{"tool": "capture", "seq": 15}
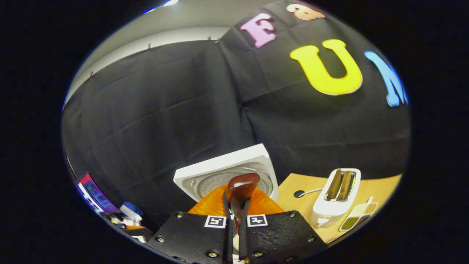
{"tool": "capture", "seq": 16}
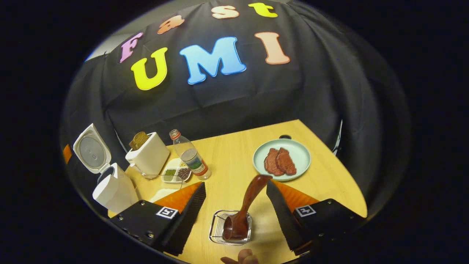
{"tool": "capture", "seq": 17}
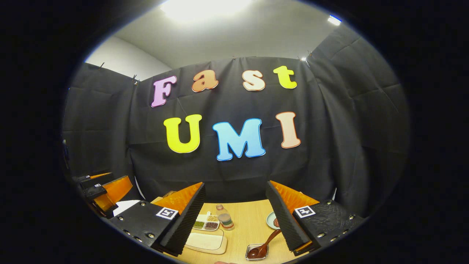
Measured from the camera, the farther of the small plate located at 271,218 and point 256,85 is point 256,85.
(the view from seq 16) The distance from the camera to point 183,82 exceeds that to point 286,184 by 0.327 m.
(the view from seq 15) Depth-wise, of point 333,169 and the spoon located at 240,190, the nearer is the spoon located at 240,190.
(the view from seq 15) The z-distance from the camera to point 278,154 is 0.712 m.
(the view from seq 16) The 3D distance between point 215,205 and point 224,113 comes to 0.580 m.
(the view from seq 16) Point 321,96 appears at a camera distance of 0.596 m.
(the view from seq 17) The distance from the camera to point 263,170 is 0.856 m.
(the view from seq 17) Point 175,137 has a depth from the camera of 0.882 m.
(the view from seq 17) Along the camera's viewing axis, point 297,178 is 0.822 m out.
